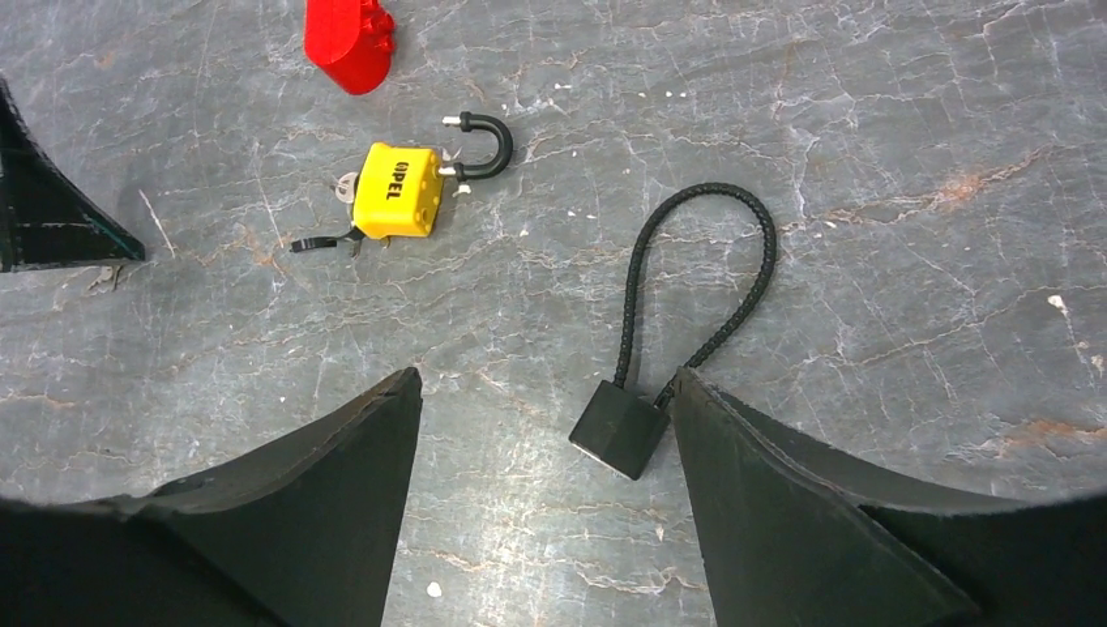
Prompt: I'm trying to figure out if the black block at pixel (616, 434) or the small yellow padlock at pixel (401, 179) is closer to the camera. Which?
Response: Of the two, the black block at pixel (616, 434) and the small yellow padlock at pixel (401, 179), the one nearest the camera is the black block.

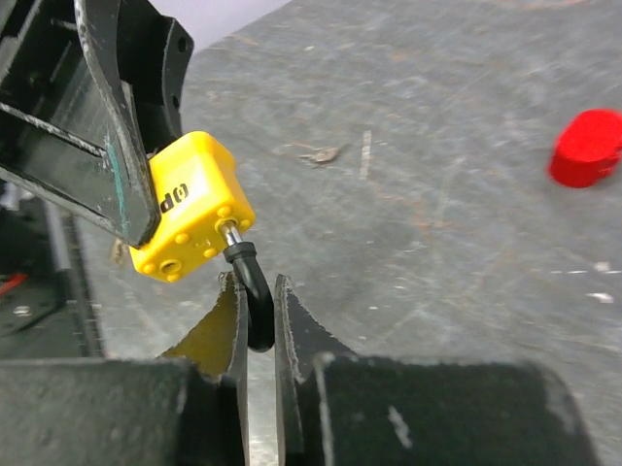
Prompt: I'm trying to figure out if the red rounded plastic block at pixel (593, 141) or the small yellow padlock at pixel (200, 196) is closer to the camera. Which?
Response: Of the two, the red rounded plastic block at pixel (593, 141) and the small yellow padlock at pixel (200, 196), the one nearest the camera is the small yellow padlock.

